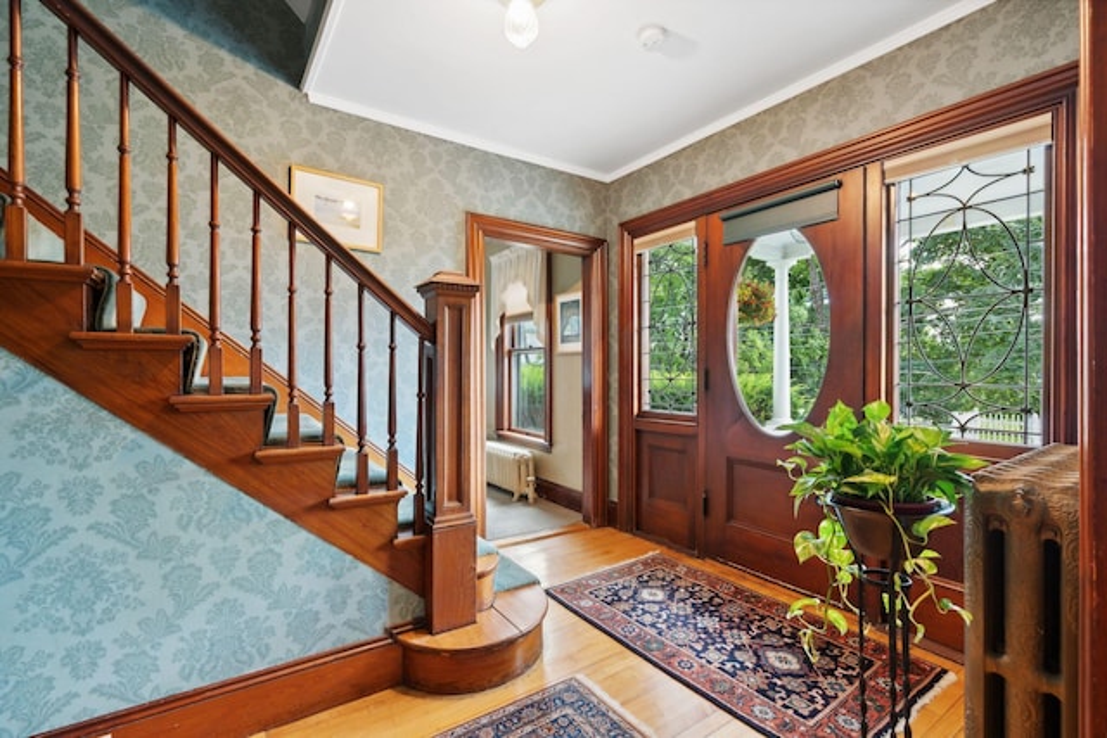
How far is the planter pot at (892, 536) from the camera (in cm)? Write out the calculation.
Edge pixels: (829, 507), (954, 512)
Actual span ≈ 25.2 cm
Span in pixels = √((954 - 829)² + (512 - 507)²) = 125 px
Focal length ≈ 490 px
Distance = focal length · actual span / span in pixels = 490 · 25.2 / 125 = 98.8 cm
